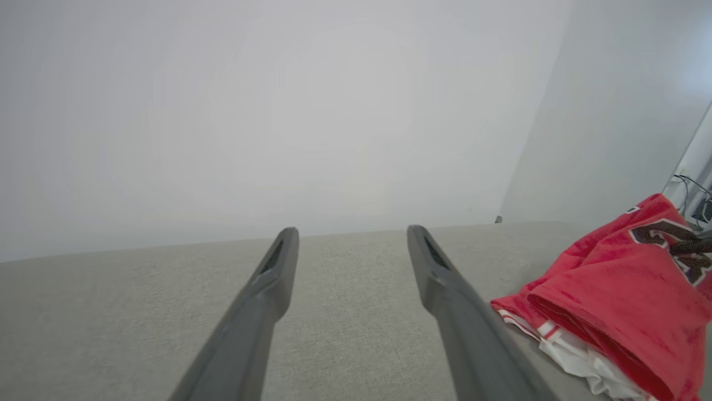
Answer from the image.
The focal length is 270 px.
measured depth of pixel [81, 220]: 408 millimeters
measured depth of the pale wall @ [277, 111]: 446 millimeters
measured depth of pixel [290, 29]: 402 millimeters
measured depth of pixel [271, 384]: 197 millimeters
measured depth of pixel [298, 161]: 493 millimeters
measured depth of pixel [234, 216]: 492 millimeters
